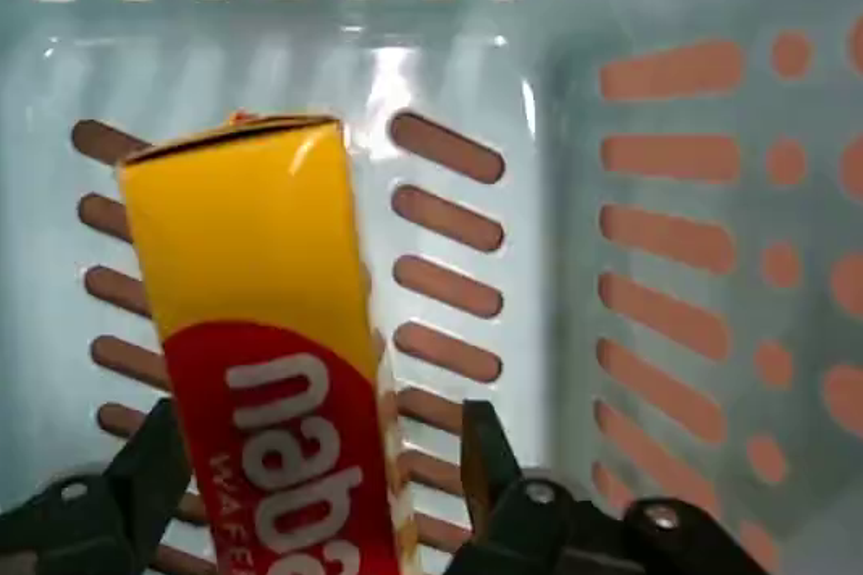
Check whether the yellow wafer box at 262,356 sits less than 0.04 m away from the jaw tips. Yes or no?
No
